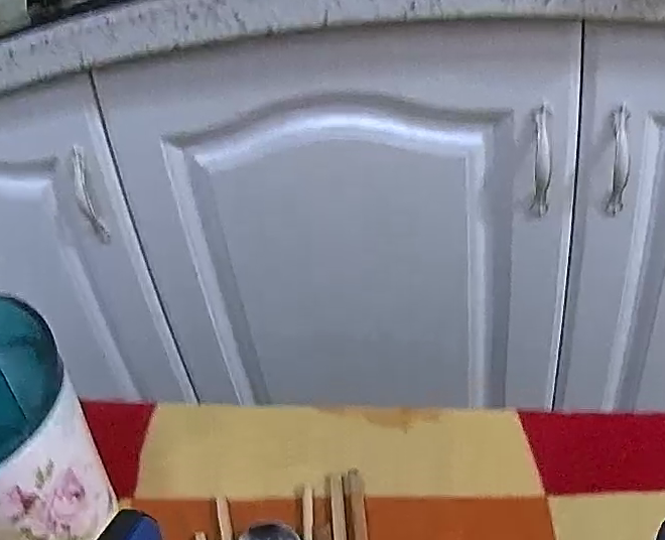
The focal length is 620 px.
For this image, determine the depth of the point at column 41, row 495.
approximately 29.6 centimetres
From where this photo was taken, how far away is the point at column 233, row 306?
approximately 69.0 centimetres
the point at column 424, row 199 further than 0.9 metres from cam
nope
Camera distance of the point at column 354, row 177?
approximately 57.9 centimetres
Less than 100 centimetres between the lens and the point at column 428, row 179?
yep
